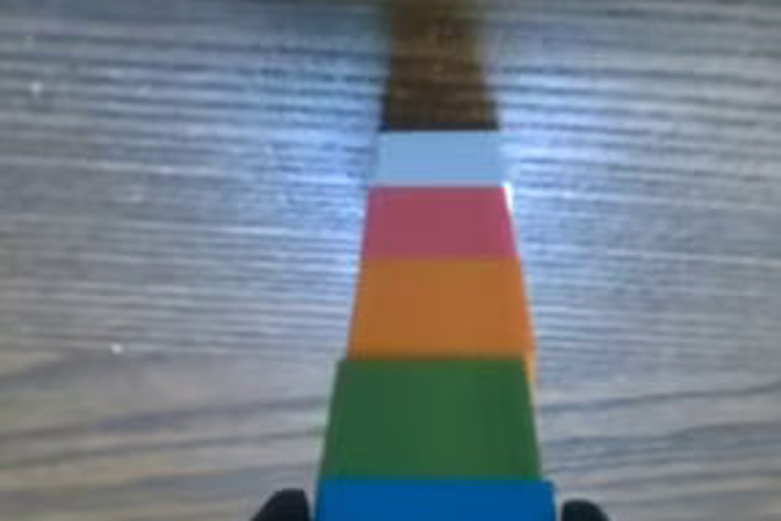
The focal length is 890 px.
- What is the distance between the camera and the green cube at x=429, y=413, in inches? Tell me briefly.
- The depth of the green cube at x=429, y=413 is 4.0 in.
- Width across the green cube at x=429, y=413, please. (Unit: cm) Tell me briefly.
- To grasp the green cube at x=429, y=413, the gripper must open about 2.3 cm.
